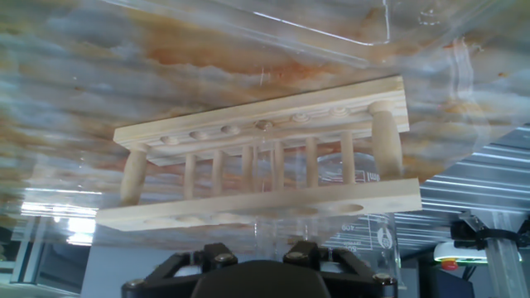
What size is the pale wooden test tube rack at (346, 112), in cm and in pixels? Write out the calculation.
Physical size: about 21.7 cm
Edge pixels: (123, 178), (400, 144)
Size in the image = sqrt((400 - 123)^2 + (178 - 144)^2) = 279 px
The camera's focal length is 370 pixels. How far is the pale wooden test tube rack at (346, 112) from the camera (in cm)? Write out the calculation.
Distance = focal length * physical size / size in the image = 370 * 21.7 / 279 = 28.8 cm
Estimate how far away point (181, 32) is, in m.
0.21
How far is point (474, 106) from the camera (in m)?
0.28
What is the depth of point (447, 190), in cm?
46.3
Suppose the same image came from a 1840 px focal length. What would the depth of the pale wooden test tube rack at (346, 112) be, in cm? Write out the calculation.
Distance = focal length * physical size / size in the image = 1840 * 21.7 / 279 = 143.1 cm
